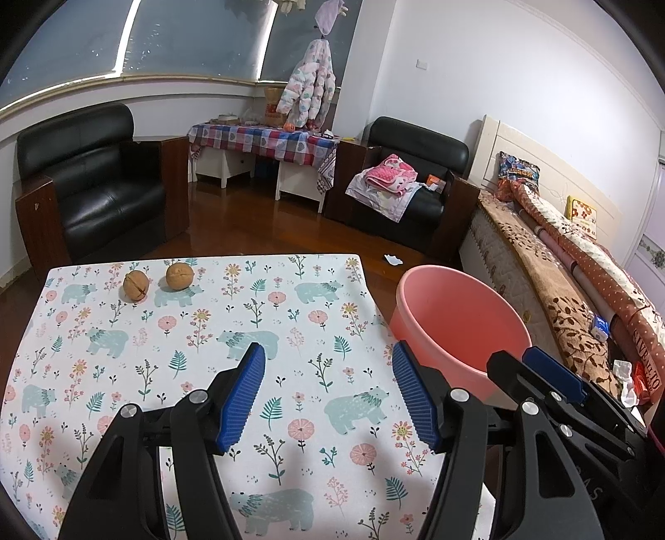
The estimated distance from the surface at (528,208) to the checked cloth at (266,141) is one hundred seventy-three centimetres.
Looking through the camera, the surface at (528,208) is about one hundred eleven centimetres away.
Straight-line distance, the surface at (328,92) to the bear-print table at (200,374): two hundred seven centimetres.
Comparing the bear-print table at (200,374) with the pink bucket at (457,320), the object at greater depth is the pink bucket.
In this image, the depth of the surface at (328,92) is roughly one hundred fifty-eight centimetres.
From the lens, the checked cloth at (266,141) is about one hundred fifty-four centimetres away.
